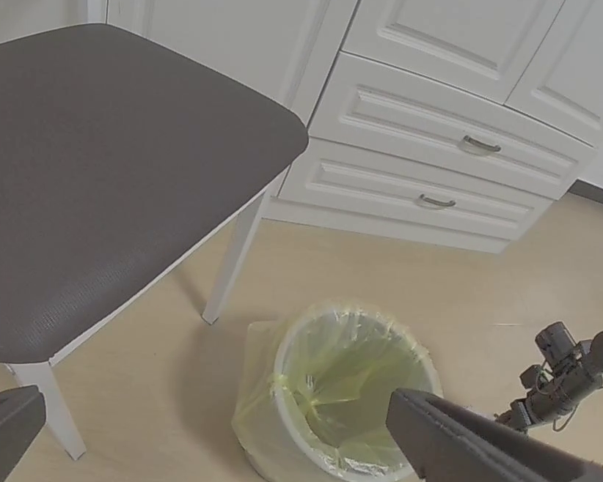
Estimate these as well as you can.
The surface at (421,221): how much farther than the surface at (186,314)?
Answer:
334 mm behind.
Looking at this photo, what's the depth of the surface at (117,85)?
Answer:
340 mm or so.
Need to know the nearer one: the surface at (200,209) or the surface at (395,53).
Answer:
The surface at (200,209) is in front.
